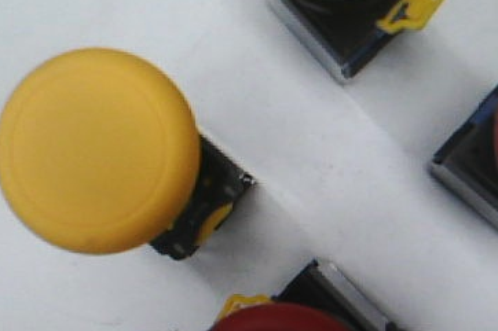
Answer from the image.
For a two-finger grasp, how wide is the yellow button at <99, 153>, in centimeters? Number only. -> 3.8
